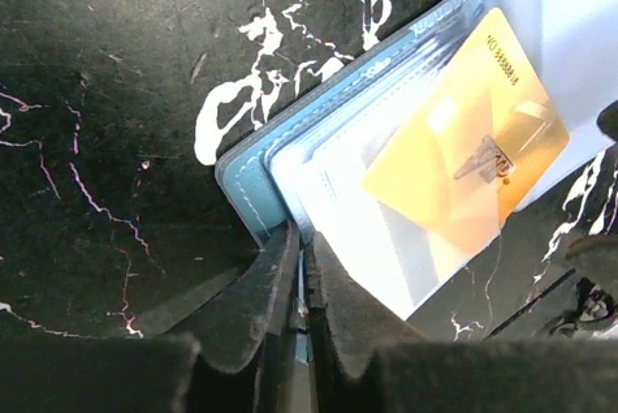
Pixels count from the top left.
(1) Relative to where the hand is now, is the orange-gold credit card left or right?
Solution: right
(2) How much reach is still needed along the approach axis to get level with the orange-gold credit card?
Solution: 0.03 metres
